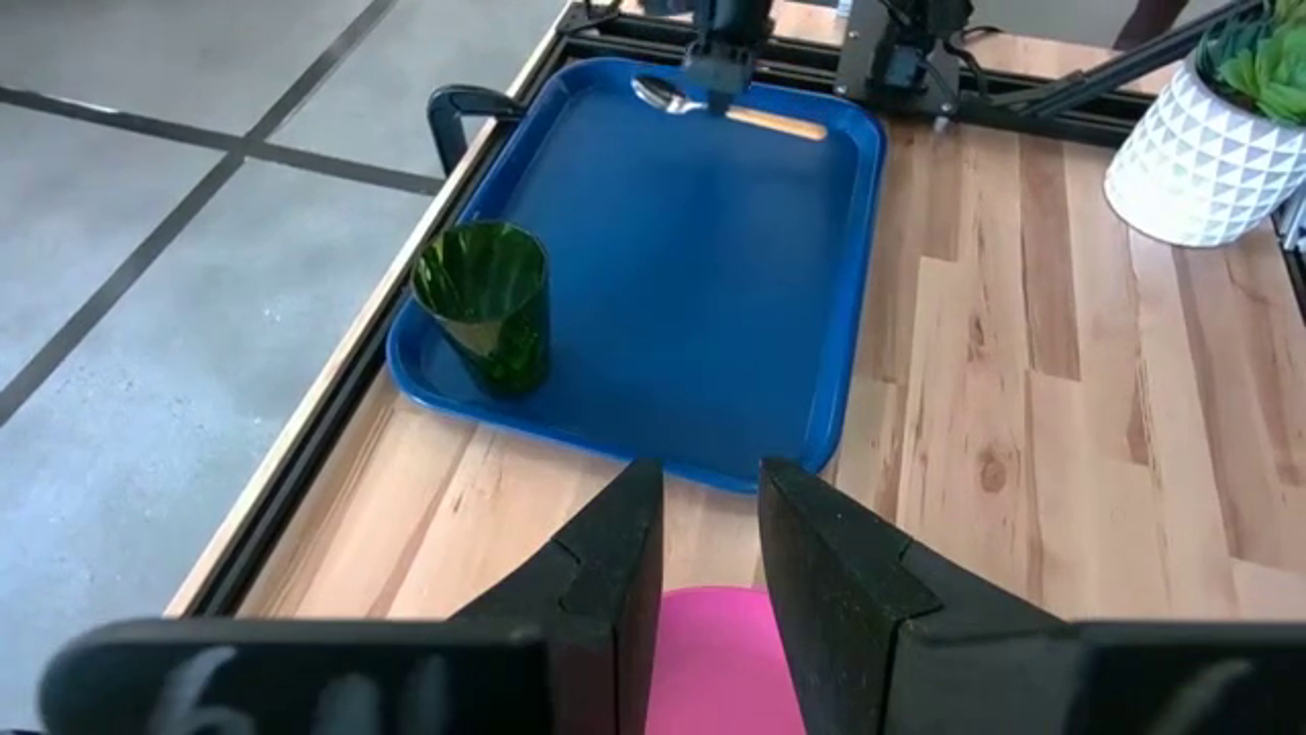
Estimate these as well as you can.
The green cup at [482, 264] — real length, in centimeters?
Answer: Estimated 12.0 cm.
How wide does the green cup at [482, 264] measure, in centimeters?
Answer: About 8.1 cm across.
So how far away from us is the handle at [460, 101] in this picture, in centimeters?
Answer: I'd say 65.5 cm.
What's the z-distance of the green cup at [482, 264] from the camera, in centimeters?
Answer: 46.9 cm, roughly.
